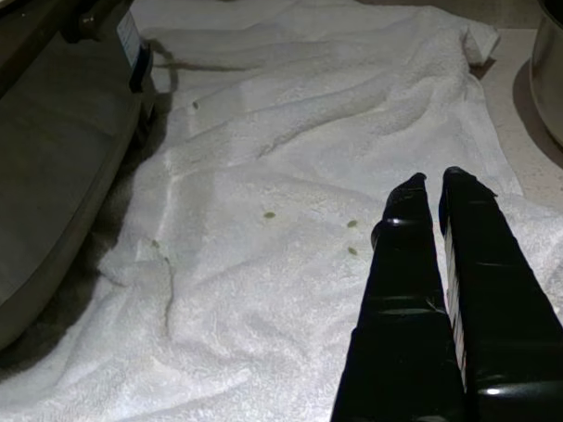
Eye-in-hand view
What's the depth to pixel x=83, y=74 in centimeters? 41.6 cm.
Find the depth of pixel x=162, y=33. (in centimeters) 65.8 cm.
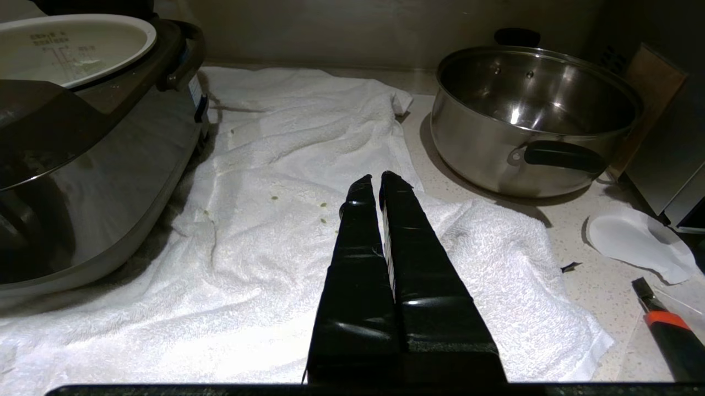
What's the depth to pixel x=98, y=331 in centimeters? 32.2 cm.
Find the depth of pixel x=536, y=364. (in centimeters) 27.6 cm.
